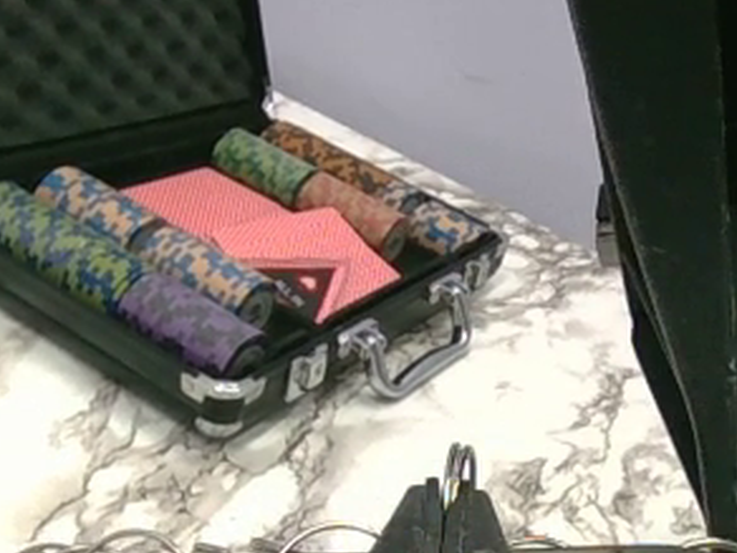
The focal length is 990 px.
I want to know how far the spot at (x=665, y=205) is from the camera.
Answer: 15.0 cm
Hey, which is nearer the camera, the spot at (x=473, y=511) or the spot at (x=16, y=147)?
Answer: the spot at (x=473, y=511)
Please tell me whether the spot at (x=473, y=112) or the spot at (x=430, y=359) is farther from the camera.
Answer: the spot at (x=473, y=112)
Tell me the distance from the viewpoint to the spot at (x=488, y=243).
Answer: 65.7 cm
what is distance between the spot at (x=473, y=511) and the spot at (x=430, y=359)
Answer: 44.4 cm
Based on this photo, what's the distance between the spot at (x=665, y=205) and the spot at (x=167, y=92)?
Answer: 59.2 cm
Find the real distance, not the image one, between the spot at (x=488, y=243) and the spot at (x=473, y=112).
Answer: 24.4 cm
